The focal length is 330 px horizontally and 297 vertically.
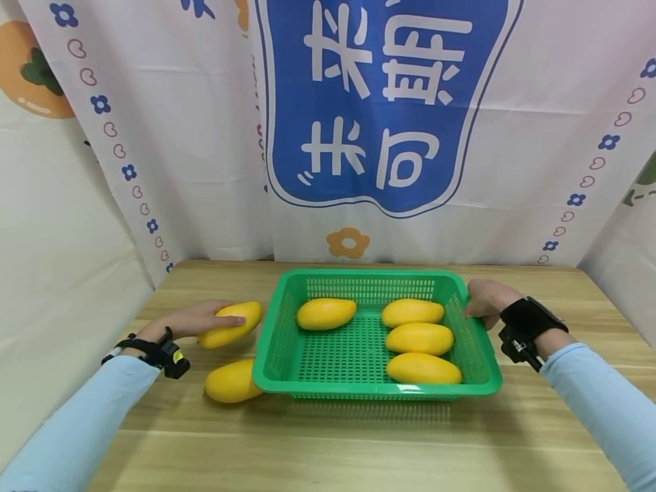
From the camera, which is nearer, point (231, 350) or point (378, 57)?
point (378, 57)

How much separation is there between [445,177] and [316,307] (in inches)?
15.41

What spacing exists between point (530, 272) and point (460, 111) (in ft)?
1.486

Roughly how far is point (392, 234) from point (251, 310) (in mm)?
371

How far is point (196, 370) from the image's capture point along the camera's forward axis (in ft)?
1.919

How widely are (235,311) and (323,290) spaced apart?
0.591 feet

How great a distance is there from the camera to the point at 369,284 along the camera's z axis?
2.118 feet

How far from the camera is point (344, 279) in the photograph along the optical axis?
642 millimetres

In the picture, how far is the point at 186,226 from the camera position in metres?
0.777

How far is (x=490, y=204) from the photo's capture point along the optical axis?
27.84 inches

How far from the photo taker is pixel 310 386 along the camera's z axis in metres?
0.454

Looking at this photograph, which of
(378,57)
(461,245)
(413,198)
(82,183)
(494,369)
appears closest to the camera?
(494,369)

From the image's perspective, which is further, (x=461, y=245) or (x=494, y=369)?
(x=461, y=245)

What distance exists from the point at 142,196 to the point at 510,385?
802mm

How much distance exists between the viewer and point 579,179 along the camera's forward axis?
2.184 ft

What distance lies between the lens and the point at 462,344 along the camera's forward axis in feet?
1.752

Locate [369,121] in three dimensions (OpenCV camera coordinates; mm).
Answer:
(72, -238, 563)

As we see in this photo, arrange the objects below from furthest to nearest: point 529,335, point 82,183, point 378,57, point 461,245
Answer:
point 461,245 > point 82,183 > point 378,57 > point 529,335

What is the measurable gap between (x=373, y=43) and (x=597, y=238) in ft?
2.222

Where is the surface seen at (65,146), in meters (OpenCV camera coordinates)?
(-0.414, -0.175, 0.544)

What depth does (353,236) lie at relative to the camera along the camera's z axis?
2.531 feet

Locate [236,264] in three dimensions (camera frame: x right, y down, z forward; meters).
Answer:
(-0.228, 0.051, 0.837)

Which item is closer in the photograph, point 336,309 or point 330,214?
point 336,309
